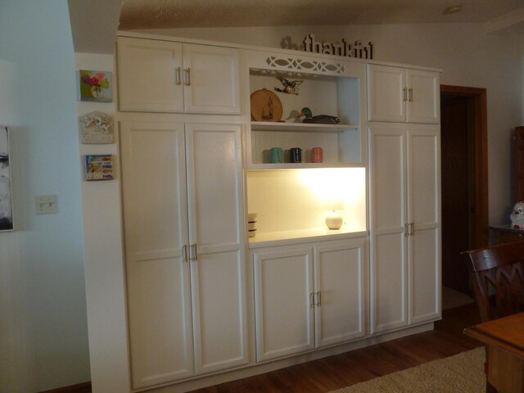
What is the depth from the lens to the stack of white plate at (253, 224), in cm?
253.9
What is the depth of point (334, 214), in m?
2.822
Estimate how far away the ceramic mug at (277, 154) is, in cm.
259.6
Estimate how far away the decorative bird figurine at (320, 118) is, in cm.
268.0
